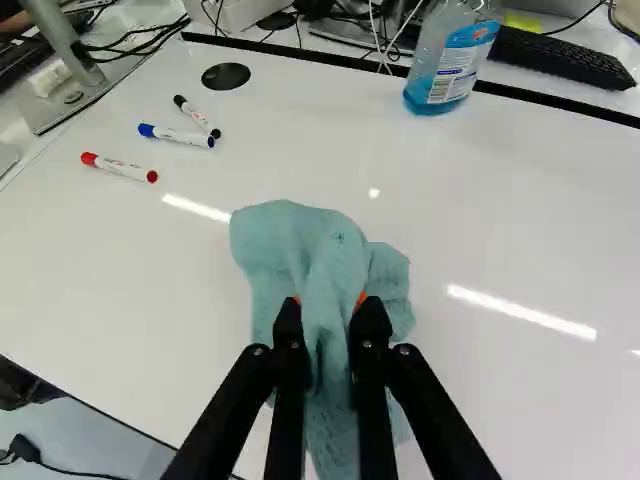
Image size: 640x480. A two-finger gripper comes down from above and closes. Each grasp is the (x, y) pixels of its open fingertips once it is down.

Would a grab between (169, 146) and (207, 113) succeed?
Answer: Yes

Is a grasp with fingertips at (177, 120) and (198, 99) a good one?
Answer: Yes

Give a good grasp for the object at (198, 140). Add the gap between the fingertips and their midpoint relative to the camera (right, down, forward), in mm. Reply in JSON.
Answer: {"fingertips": [[166, 146], [206, 112]], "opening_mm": 90, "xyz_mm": [-220, -188, 370]}

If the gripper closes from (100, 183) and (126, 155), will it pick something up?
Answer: Yes

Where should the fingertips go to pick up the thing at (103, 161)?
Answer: [[110, 180], [127, 161]]

